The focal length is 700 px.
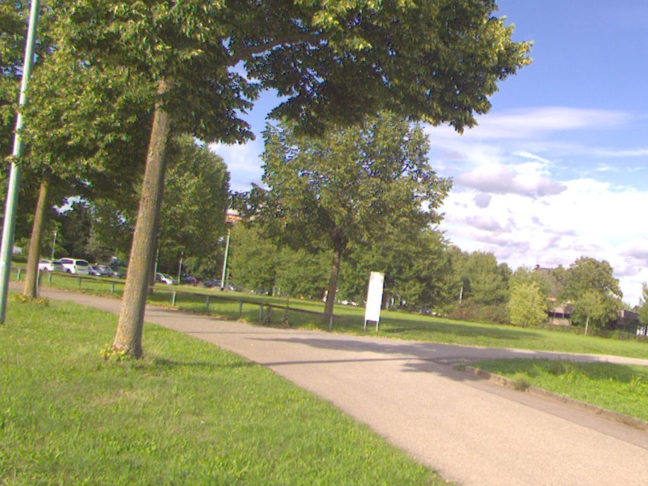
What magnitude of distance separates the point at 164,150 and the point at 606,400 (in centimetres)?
803

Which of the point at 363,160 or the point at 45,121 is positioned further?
the point at 363,160

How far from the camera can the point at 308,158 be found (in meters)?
22.0

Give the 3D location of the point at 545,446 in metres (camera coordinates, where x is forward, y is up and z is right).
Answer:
(7.28, -2.15, 2.42)

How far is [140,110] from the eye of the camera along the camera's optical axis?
11471 mm

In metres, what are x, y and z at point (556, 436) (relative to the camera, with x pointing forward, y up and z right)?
(8.00, -2.25, 2.80)

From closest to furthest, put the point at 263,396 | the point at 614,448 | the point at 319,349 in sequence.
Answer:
the point at 614,448
the point at 263,396
the point at 319,349

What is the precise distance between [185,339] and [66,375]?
624 cm

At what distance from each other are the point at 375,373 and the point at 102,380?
16.9 feet

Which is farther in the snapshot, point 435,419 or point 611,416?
point 611,416

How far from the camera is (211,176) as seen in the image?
32.8m

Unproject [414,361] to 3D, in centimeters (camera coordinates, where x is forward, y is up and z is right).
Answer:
(1536, -252, 201)

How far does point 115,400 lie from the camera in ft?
25.9

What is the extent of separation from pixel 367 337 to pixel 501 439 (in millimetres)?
14450

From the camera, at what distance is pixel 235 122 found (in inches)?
368

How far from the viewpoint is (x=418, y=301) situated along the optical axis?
5462 centimetres

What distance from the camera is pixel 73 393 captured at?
8.03 metres

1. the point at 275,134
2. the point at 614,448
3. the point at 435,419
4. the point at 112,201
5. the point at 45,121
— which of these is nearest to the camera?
the point at 614,448

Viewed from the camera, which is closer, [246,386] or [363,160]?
[246,386]

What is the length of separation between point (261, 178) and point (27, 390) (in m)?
16.9

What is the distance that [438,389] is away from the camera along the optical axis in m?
11.1

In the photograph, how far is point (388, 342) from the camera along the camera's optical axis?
2049 centimetres

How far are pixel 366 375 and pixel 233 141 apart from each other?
15.7 feet
